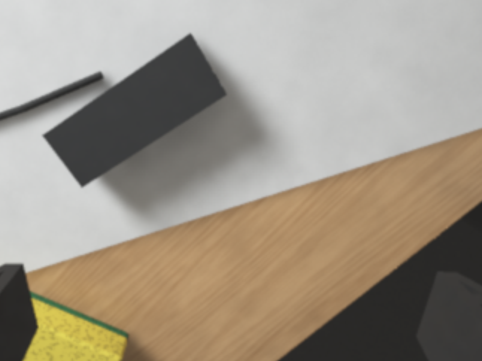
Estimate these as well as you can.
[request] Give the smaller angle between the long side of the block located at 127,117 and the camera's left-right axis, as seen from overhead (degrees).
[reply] 31°
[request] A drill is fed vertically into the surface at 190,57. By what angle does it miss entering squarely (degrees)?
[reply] 0°
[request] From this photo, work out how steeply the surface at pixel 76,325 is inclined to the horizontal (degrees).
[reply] 89°
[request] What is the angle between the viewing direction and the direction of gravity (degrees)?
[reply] 17°
